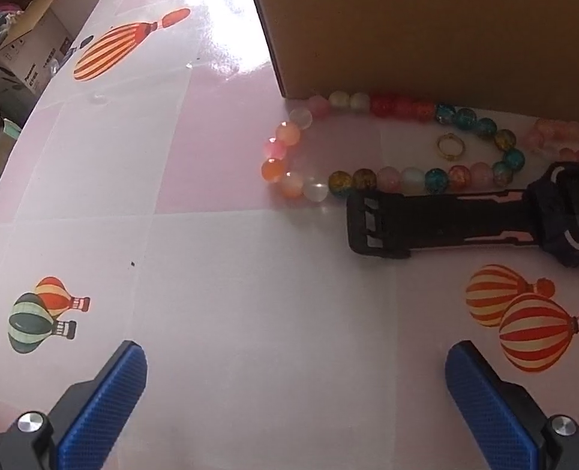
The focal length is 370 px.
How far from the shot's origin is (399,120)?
150 mm

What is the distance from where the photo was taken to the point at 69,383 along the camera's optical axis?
5.02 inches

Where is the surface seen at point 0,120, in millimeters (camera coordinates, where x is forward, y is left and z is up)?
(625, 662, 268)

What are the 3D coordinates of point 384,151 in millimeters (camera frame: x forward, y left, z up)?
(145, -39, 34)

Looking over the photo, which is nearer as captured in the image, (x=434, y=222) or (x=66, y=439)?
(x=66, y=439)

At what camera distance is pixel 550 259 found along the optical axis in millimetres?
116

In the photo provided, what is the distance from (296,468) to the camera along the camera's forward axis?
105 mm

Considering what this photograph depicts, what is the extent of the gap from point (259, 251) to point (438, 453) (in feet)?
0.318

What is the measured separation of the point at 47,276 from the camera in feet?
0.494

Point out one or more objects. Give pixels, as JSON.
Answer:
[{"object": "small gold ring", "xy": [450, 147]}, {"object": "long bead strand", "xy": [387, 148]}]

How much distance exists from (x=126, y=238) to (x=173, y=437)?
86mm

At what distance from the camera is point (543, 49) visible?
0.104m

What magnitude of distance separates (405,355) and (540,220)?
0.069 meters

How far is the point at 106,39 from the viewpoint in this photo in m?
0.228

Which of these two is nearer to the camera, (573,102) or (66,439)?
(66,439)

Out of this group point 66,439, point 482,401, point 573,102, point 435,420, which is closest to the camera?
point 66,439

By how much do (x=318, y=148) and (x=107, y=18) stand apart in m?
0.240

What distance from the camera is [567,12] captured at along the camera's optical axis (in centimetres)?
8.3
